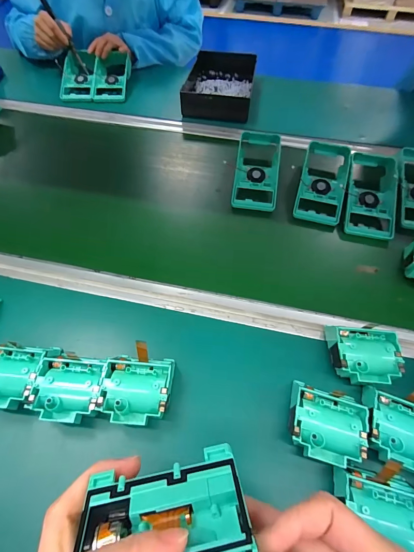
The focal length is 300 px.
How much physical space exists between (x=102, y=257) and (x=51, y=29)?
1.888 feet

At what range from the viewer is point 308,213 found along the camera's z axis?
53.2cm

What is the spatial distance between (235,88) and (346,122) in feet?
1.118

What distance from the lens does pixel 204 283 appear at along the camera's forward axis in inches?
36.41

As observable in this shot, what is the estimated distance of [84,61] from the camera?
79.3 centimetres

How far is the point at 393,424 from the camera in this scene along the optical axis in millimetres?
311

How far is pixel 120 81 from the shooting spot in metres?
0.777

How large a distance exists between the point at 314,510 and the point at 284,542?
0.063 feet

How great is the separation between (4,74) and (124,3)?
389mm

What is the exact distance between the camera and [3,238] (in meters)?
0.597

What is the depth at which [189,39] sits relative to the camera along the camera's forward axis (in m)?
0.924

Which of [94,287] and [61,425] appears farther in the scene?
[94,287]

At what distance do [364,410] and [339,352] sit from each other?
63 millimetres

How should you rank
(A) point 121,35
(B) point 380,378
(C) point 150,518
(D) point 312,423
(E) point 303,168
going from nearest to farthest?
(C) point 150,518, (D) point 312,423, (B) point 380,378, (E) point 303,168, (A) point 121,35

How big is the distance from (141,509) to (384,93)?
1.057 m

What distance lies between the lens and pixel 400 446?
1.000 feet

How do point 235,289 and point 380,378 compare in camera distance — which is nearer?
point 380,378

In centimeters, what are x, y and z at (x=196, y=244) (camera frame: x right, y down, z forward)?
(-3.0, -9.3, 89.4)

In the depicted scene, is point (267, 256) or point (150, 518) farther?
point (267, 256)

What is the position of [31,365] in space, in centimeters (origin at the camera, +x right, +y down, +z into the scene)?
(-20.1, 10.3, 34.6)

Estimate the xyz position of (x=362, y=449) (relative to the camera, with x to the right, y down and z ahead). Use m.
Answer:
(0.155, 0.173, 0.300)

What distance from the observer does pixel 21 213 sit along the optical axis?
624mm

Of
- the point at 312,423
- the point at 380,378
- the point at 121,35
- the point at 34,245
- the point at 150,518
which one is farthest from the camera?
the point at 121,35
